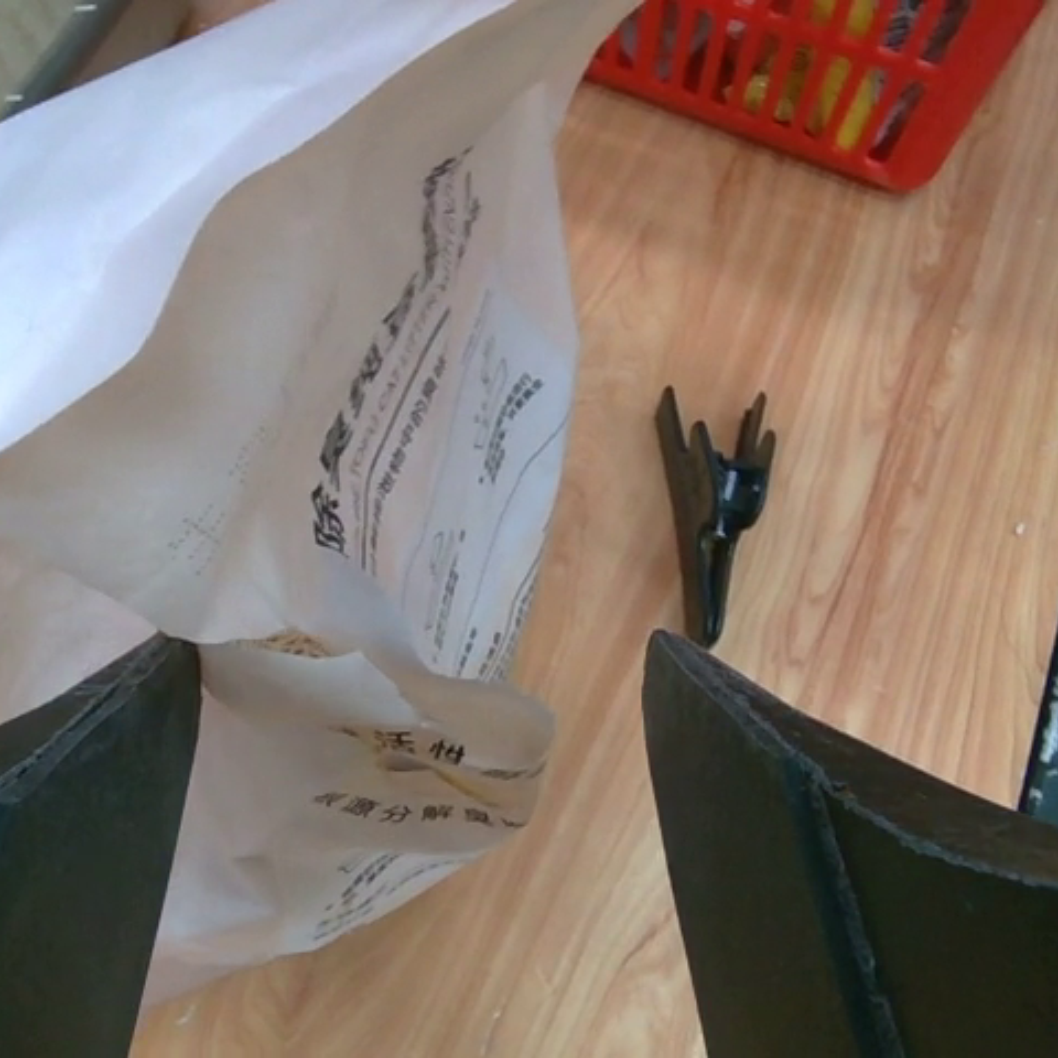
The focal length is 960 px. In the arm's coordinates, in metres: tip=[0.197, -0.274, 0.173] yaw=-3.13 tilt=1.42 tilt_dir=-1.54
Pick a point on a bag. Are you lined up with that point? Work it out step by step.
Bag: at (104, 298)
Spot straight below the gripper: (478, 867)
Gap right in the picture ≈ -0.020 m
Gap up in the picture ≈ 0.000 m
Picture right, in the arm's axes = (cos(yaw), sin(yaw)) = (cos(-3.13), sin(-3.13)) = (-1.000, -0.012)
Picture up, in the arm's axes = (-sin(yaw), cos(yaw)) = (0.012, -1.000)
Move = gap right × picture right + gap up × picture up = -0.020 × (-1.000, -0.012) + 0.000 × (0.012, -1.000) = (0.020, 0.000) m
Target = tip + move = (0.197, -0.274) + (0.020, 0.000) = (0.217, -0.274) m
Length of the move = √(0.020² + 0.000²) = 0.02000 m
Lined up (within 0.02 m)? 0.02000 ≥ 0.02, so no
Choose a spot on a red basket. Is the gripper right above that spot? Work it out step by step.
Red basket: at (882, 67)
Spot straight below the gripper: (478, 867)
Gap right in the picture ≈ 0.163 m
Gap up in the picture ≈ 0.275 m
Picture right, in the arm's axes = (cos(yaw), sin(yaw)) = (cos(-3.13), sin(-3.13)) = (-1.000, -0.012)
Picture up, in the arm's axes = (-sin(yaw), cos(yaw)) = (0.012, -1.000)
Move = gap right × picture right + gap up × picture up = 0.163 × (-1.000, -0.012) + 0.275 × (0.012, -1.000) = (-0.160, -0.277) m
Target = tip + move = (0.197, -0.274) + (-0.160, -0.277) = (0.037, -0.551) m
Length of the move = √((-0.160)² + (-0.277)²) = 0.320 m
Lined up (within 0.02 m)? 0.320 ≥ 0.02, so no
